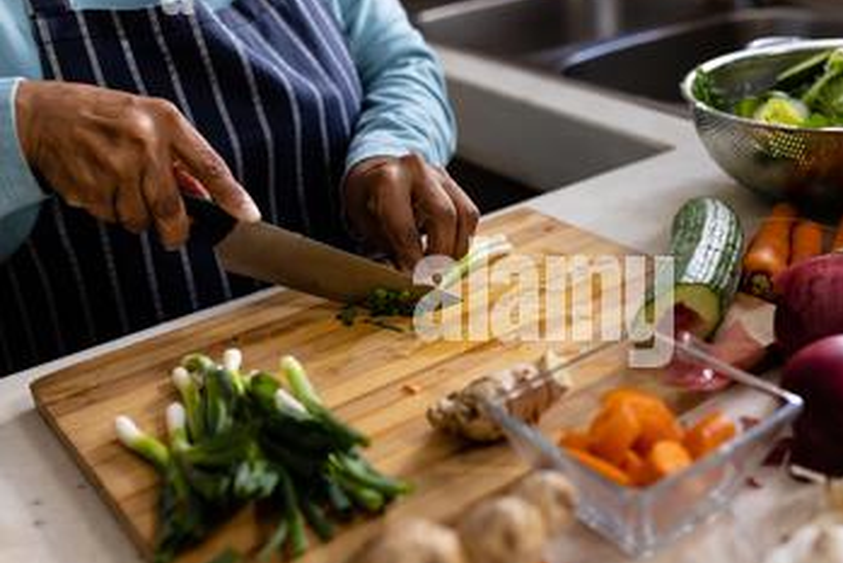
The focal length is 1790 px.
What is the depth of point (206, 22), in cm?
130.3
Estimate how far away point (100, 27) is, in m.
1.271
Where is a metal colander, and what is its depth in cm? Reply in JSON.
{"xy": [834, 148], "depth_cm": 130.2}
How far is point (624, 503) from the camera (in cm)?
96.9
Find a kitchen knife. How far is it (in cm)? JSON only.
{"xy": [293, 259], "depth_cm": 121.9}
